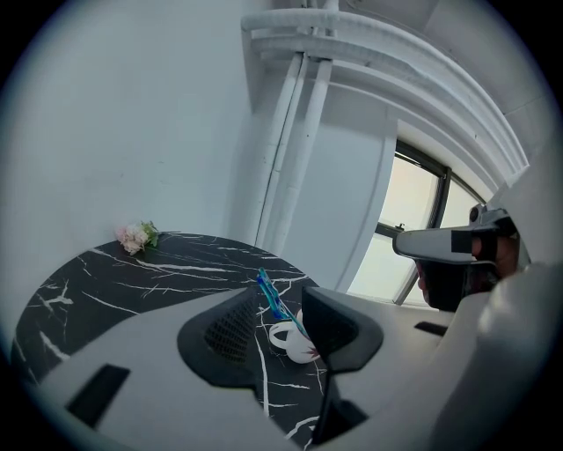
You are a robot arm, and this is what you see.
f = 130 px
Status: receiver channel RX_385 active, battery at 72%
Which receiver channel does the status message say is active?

The active receiver channel is RX_385.

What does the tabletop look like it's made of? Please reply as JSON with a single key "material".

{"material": "black marble or a marble-look surface with white veins"}

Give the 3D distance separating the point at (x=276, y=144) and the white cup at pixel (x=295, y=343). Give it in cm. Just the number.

88.1

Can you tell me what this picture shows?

A wide-angle view past a gripper's two dark jaws shows a black, white-veined round table with a bunch of flowers and a white cup-like object with something blue by it, in a white room with pipes and a window.

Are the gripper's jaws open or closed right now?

The gripper is open, with a gap between its two jaws.

